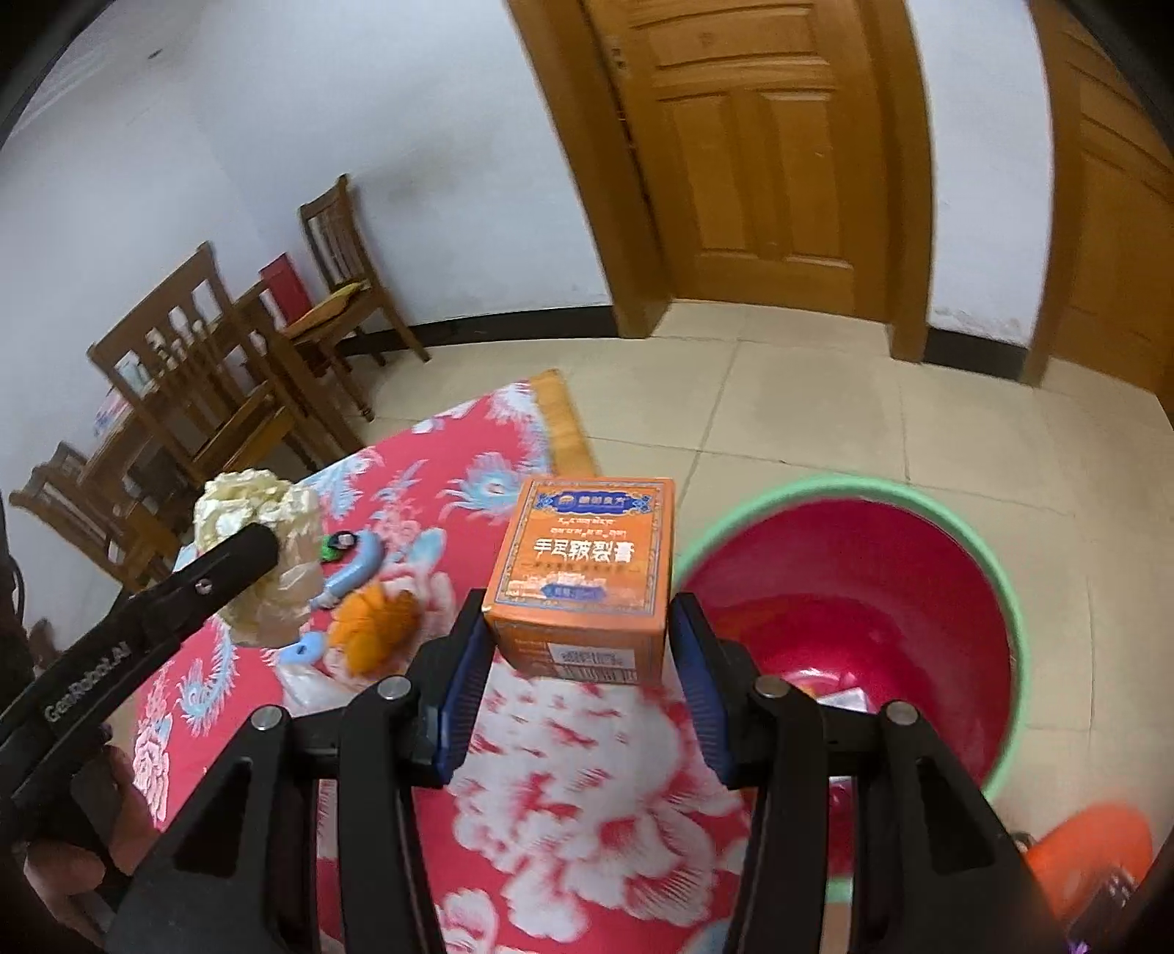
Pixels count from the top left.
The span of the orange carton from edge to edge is 4.4 cm.
